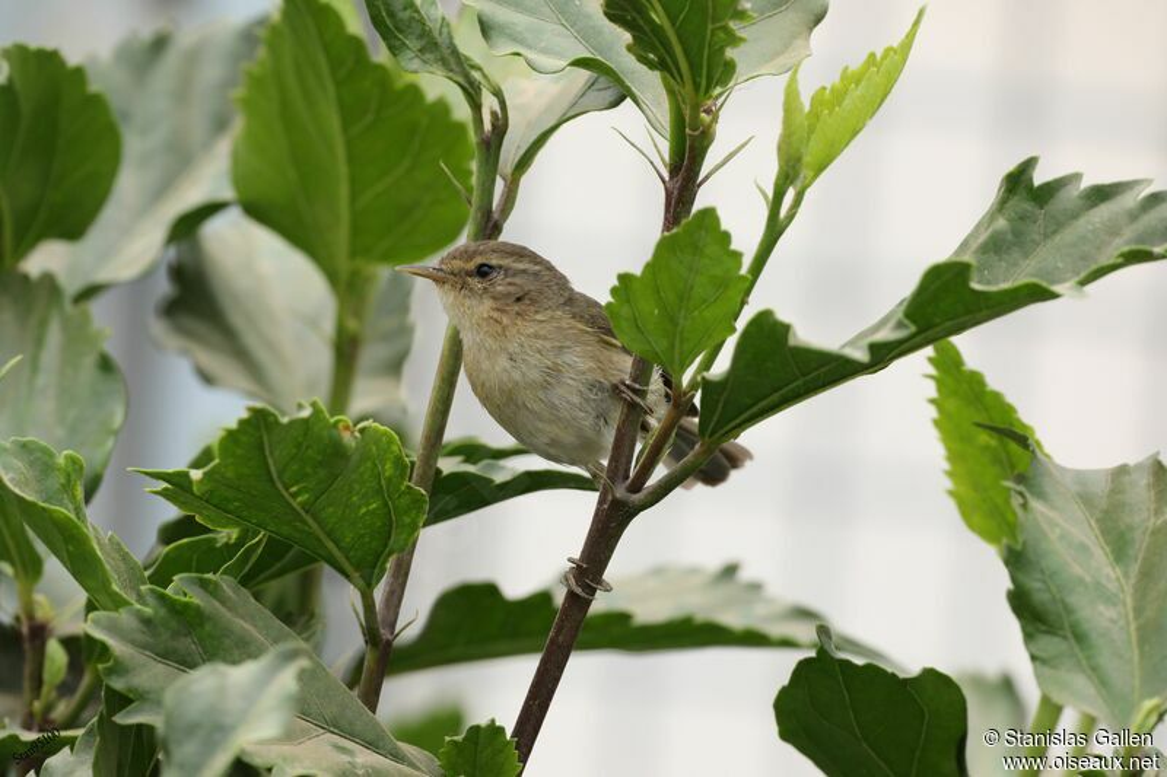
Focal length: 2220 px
Relative to the camera, pixel [1103, 489] sits at a depth of 39 cm.
The z-distance from the camera to the small brown bird at [547, 357] is 56 cm.
The range from the camera to pixel [387, 107] is 46 cm.
Pixel [266, 341] lies at roughly 52 cm from the camera.
